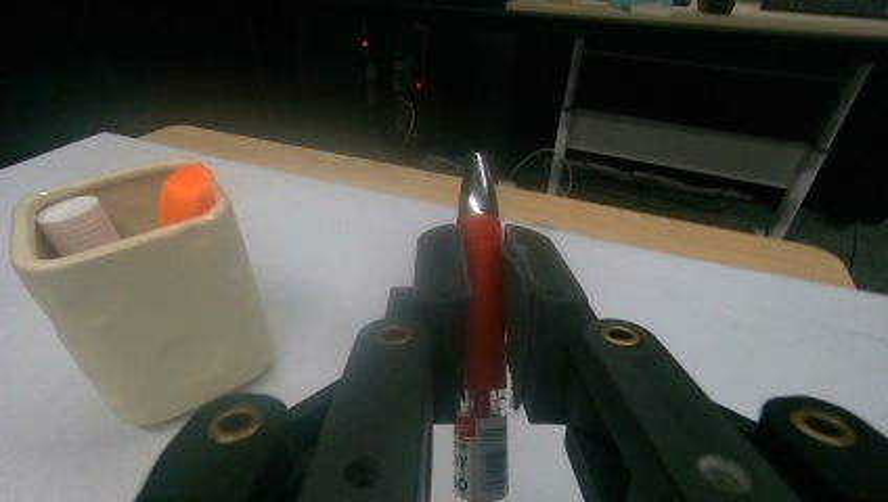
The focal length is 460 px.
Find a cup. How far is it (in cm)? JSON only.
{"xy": [135, 285], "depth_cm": 18.6}
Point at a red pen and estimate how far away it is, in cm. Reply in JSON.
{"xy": [482, 304], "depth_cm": 9.4}
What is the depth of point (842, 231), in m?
1.656
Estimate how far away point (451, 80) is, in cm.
181.0
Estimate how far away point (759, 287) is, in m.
0.324
